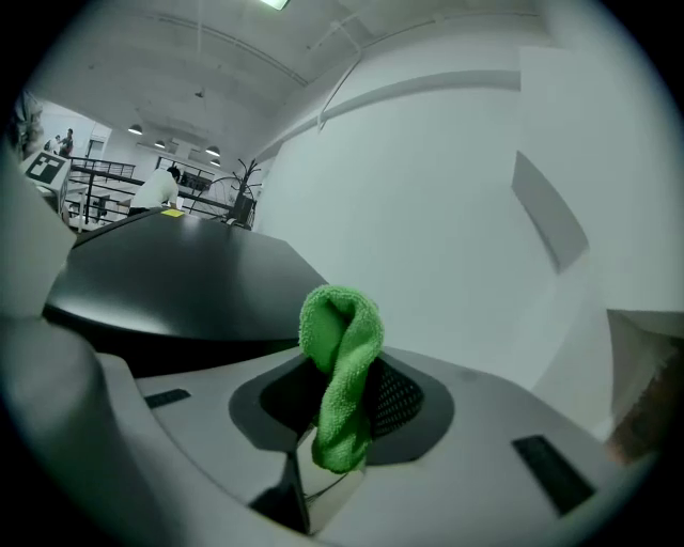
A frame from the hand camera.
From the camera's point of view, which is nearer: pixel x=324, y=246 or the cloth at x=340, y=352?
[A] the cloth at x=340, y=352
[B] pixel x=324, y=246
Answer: [A] the cloth at x=340, y=352
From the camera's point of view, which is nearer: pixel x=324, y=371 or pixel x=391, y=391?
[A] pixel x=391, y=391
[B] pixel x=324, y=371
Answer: [A] pixel x=391, y=391
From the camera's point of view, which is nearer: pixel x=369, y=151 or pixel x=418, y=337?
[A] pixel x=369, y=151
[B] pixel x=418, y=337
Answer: [B] pixel x=418, y=337
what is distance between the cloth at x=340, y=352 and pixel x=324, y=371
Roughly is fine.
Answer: 19 mm
